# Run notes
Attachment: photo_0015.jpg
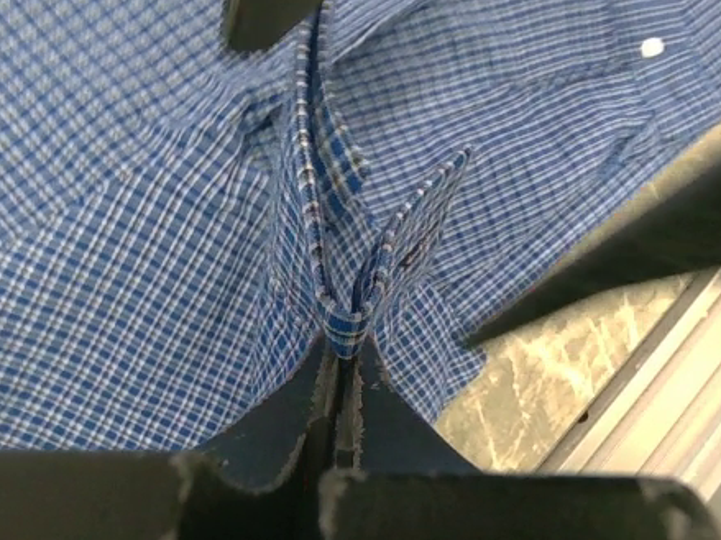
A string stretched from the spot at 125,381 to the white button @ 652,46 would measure 35.4 cm.
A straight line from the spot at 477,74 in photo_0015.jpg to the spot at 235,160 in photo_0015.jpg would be 14.0 cm long.
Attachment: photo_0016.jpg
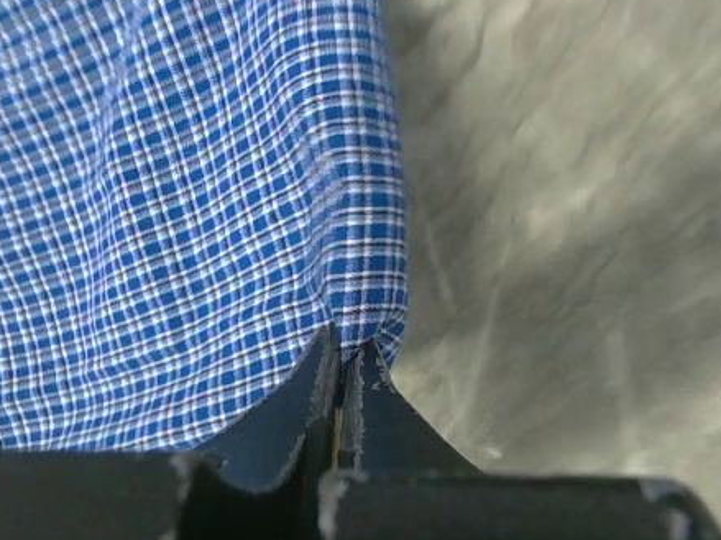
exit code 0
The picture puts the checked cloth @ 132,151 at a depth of 20.4 cm.
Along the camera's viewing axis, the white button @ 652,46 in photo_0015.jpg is 38.9 cm out.
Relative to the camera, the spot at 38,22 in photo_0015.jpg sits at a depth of 27.7 cm.
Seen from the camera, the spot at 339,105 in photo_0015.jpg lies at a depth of 31.2 cm.
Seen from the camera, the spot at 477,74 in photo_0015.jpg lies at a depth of 33.9 cm.
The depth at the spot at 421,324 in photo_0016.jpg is 21.0 cm.
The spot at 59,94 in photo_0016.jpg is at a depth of 21.2 cm.
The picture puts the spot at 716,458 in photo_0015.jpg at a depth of 38.0 cm.
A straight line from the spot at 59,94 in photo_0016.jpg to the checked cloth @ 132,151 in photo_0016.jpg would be 3.5 cm long.
